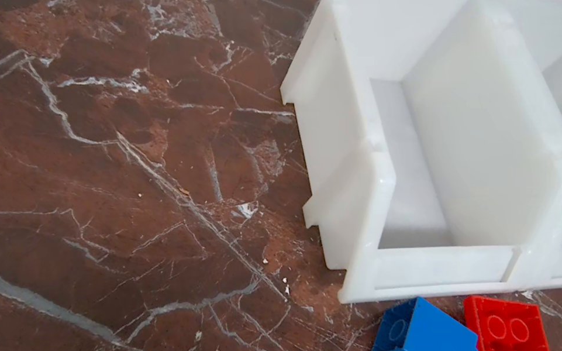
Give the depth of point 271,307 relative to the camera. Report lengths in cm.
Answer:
22.2
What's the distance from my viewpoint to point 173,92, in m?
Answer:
0.271
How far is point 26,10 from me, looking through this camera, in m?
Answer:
0.260
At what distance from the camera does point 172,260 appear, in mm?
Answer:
214
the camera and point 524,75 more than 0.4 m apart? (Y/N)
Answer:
N
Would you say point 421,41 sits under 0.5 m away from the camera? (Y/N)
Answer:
Y
